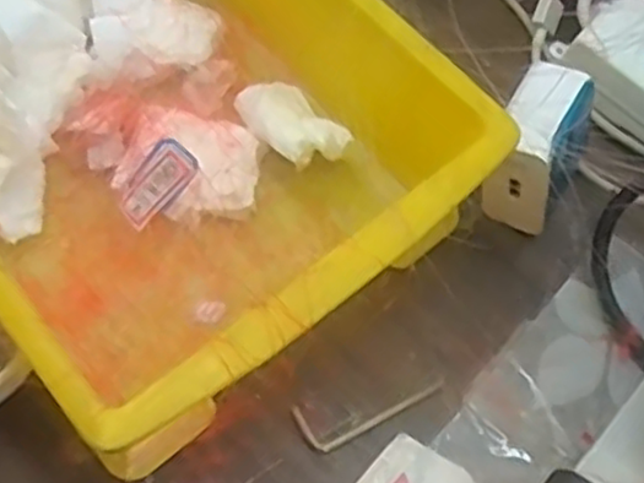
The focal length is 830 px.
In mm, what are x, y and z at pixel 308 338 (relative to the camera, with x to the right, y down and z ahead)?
(-5, 37, 326)

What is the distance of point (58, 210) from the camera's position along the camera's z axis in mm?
344

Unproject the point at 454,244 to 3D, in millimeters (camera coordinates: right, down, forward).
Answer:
(57, 1, 357)

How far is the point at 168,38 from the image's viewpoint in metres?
0.362

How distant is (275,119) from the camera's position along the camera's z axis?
0.345 meters

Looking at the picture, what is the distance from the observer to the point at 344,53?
13.54 inches

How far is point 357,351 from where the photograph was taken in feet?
1.084

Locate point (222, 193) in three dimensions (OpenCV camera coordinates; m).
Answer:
(-0.040, -0.020, 0.333)

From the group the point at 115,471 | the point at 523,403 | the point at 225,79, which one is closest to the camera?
the point at 115,471

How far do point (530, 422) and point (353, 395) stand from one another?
0.070 metres

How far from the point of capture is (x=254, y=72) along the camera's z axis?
373 millimetres

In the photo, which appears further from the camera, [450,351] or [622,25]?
[622,25]

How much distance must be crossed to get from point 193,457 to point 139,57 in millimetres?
167

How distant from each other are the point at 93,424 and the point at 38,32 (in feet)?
0.558

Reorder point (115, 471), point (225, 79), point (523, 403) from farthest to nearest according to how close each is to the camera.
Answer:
point (225, 79), point (523, 403), point (115, 471)

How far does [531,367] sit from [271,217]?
0.120 metres

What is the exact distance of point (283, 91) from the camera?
0.364 metres

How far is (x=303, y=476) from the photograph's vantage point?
31.0 cm

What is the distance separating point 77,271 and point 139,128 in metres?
0.064

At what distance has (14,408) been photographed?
0.304m

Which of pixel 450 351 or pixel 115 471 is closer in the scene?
pixel 115 471

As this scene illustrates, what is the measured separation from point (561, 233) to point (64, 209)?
0.213 m
